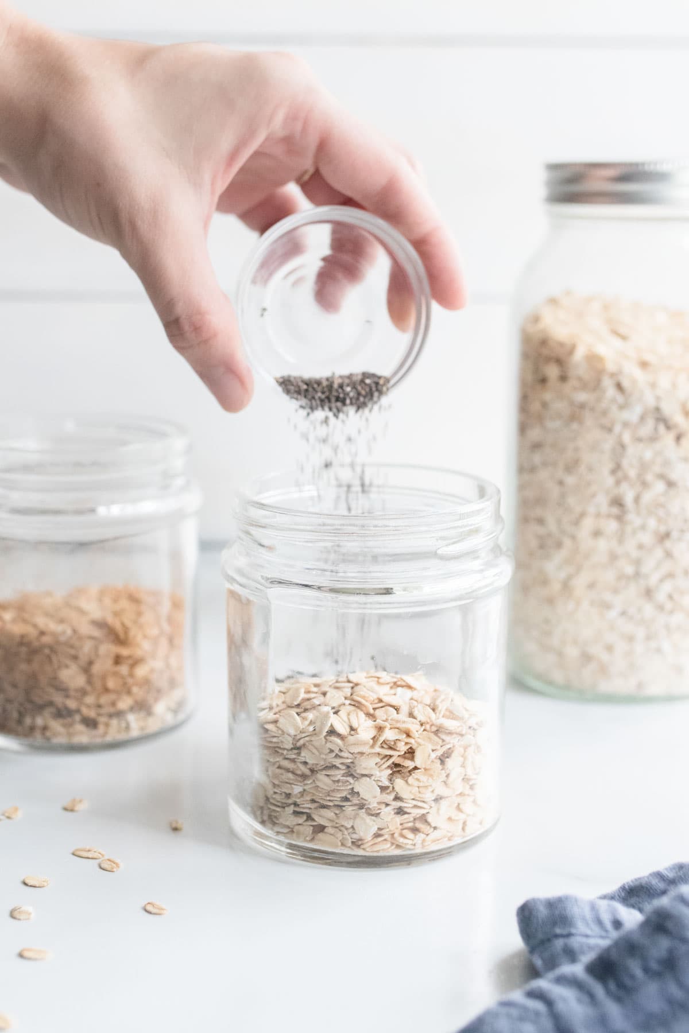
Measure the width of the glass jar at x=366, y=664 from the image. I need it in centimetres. It's about 8 cm across.
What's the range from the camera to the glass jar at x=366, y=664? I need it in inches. 21 in from the camera.
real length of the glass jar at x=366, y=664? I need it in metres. My estimate is 0.12 m.
